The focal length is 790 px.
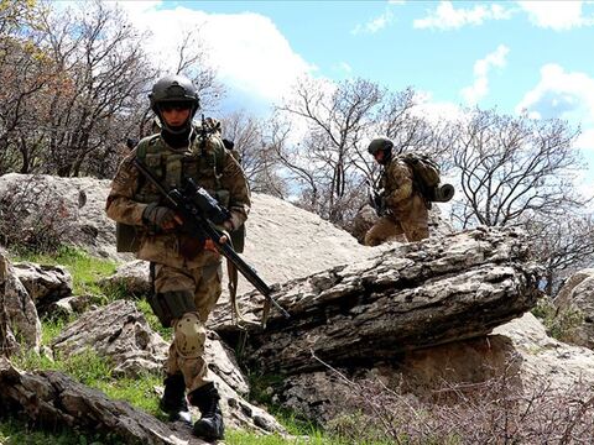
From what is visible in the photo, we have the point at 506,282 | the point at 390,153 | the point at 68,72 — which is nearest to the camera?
the point at 506,282

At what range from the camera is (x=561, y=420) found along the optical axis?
16.8 ft

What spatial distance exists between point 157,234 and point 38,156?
11.7m

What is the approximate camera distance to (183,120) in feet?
15.9

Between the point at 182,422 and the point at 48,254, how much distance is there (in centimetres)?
529

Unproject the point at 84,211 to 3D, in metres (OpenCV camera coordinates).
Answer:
(-2.79, -0.14, 10.42)

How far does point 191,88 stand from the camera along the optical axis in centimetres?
480

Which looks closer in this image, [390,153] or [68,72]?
[390,153]

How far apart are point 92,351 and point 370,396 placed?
6.93ft

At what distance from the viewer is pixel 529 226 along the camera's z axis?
31.2m

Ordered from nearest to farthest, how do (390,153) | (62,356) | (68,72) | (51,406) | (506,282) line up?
(51,406) < (62,356) < (506,282) < (390,153) < (68,72)

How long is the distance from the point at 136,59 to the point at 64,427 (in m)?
16.5

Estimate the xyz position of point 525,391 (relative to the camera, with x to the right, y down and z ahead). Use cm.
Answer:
(214, 158, 733)

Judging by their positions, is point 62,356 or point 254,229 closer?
point 62,356

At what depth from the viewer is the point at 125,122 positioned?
777 inches

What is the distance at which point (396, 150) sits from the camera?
34.8 metres

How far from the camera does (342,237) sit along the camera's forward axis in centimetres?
1240

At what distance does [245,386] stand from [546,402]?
2.67 metres

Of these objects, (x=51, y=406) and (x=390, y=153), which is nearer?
(x=51, y=406)

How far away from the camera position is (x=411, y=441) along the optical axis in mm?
5141

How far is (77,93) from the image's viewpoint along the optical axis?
644 inches

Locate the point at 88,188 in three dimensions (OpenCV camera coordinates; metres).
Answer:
(-2.88, -0.47, 10.96)

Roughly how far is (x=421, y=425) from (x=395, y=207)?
5.68 metres
